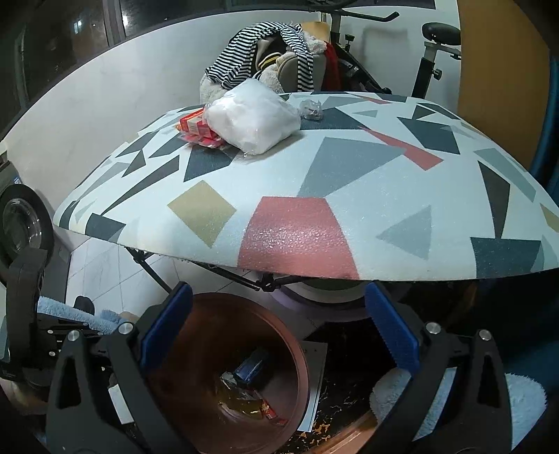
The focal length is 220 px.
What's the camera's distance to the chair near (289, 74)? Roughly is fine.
66 cm

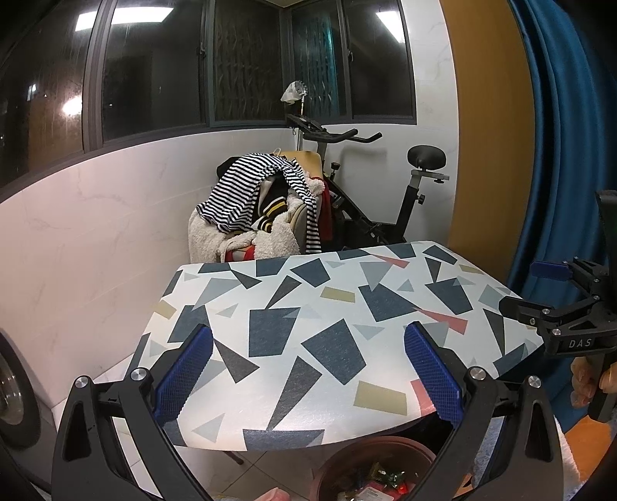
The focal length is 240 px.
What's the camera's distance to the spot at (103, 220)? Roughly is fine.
76 cm

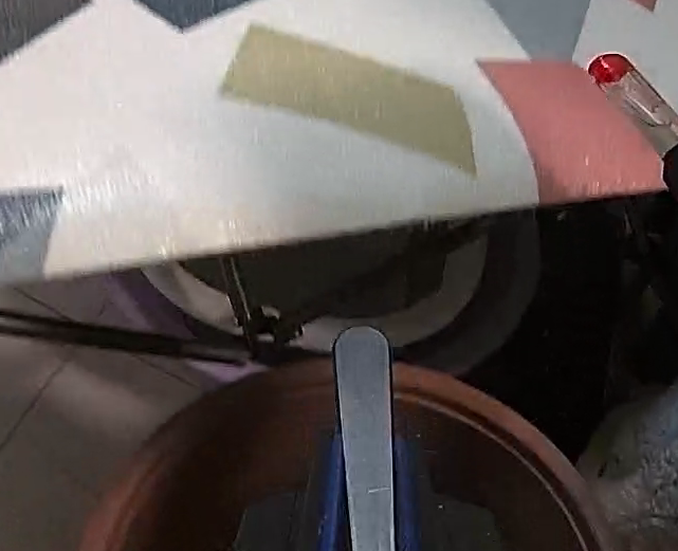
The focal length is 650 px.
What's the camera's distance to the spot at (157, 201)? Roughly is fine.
17 cm

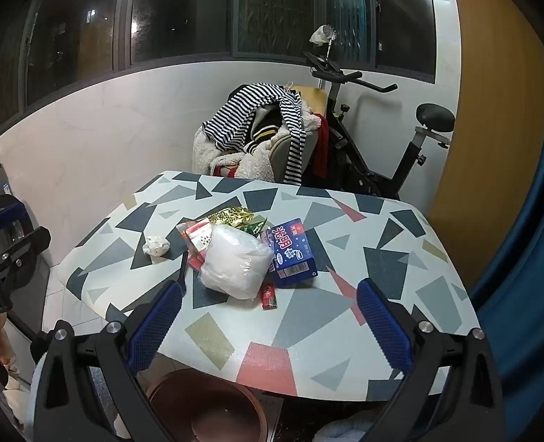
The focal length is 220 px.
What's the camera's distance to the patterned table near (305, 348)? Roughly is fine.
28 cm

